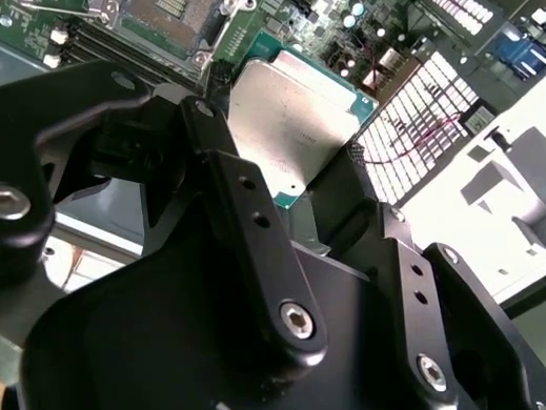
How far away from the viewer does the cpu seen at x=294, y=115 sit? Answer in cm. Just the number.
15
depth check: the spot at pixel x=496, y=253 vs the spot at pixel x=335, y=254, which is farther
spot at pixel x=496, y=253
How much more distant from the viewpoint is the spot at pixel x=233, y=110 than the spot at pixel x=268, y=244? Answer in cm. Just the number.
6
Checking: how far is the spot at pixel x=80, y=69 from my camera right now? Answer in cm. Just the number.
10
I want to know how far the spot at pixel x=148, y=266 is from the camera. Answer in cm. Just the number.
7
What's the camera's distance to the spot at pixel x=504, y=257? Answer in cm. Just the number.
50
